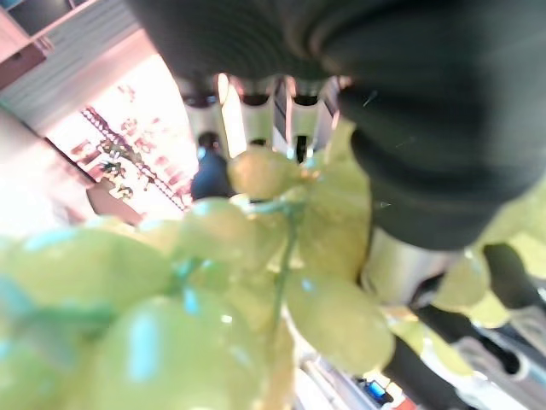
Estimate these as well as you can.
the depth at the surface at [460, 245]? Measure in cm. From the viewpoint of this photo, the surface at [460, 245] is 6.1 cm away.
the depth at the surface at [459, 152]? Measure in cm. From the viewpoint of this photo, the surface at [459, 152] is 4.8 cm away.
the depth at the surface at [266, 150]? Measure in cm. From the viewpoint of this photo, the surface at [266, 150] is 10.8 cm away.
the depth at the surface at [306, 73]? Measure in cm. From the viewpoint of this photo, the surface at [306, 73] is 7.8 cm away.
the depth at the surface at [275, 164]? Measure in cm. From the viewpoint of this photo, the surface at [275, 164] is 10.5 cm away.
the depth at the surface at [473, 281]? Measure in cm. From the viewpoint of this photo, the surface at [473, 281] is 9.1 cm away.
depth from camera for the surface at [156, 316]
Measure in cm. The surface at [156, 316] appears at a camera distance of 5.7 cm.
